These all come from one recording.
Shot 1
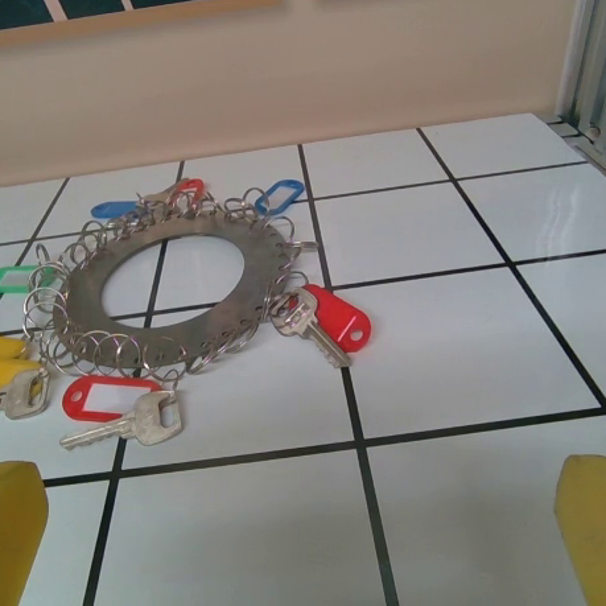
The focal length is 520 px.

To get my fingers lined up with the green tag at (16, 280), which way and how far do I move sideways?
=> left: 175 mm
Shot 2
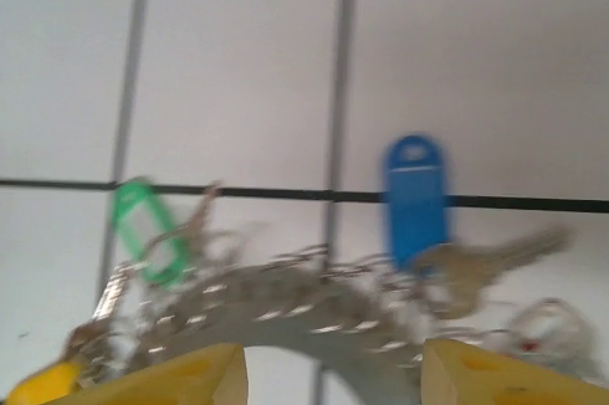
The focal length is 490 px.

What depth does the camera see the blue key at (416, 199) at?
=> 170 mm
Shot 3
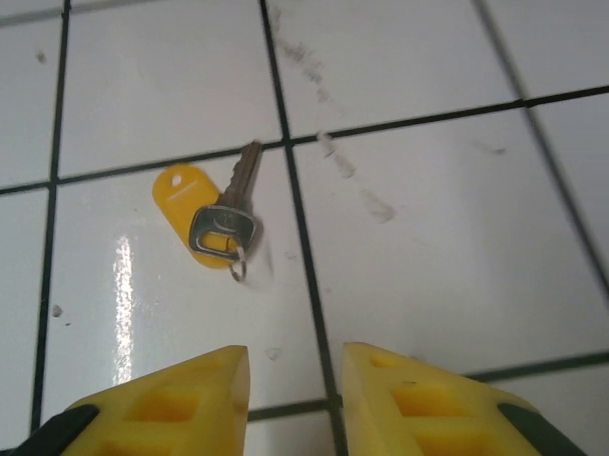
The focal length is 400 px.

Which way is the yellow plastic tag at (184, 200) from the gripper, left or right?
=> left
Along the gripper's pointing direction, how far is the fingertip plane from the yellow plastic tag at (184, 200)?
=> 75 mm
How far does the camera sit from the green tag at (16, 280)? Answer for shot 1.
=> 328 mm
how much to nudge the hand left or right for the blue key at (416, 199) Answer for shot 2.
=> right: 30 mm
